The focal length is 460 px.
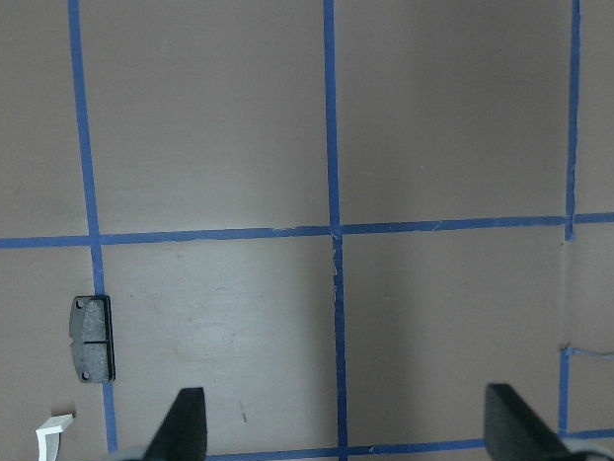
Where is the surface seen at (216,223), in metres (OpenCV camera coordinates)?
(-0.090, -0.007, 0.458)

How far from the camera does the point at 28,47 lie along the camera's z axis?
43.2 centimetres

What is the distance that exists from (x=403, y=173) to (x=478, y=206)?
8.5cm

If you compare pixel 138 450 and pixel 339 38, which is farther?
pixel 138 450

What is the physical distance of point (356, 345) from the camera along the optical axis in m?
0.479

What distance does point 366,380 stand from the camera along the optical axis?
484mm

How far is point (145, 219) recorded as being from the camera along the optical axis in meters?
0.455

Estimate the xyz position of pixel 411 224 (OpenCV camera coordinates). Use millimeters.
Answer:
(106, -6, 467)

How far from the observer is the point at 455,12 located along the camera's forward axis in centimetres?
44.5

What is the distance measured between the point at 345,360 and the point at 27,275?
33.4 cm

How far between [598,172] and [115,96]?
0.489 m

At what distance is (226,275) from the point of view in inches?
18.29

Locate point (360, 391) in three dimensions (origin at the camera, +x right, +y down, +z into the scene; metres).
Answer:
(0.057, 0.170, 0.485)

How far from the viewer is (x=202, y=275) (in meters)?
0.464

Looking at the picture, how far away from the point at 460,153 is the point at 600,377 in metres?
0.291

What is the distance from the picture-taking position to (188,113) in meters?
0.445

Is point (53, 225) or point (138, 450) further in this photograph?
point (138, 450)

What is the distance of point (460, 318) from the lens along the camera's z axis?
0.480 meters

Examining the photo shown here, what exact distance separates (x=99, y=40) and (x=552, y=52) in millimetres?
441

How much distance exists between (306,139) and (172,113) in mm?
133
